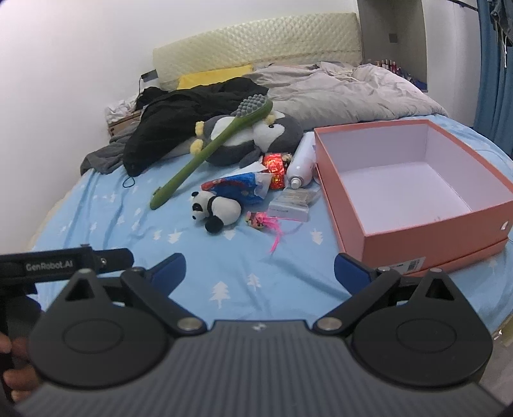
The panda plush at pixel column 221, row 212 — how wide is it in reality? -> 3.9 inches.
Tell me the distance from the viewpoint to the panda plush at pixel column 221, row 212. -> 18.1 inches.
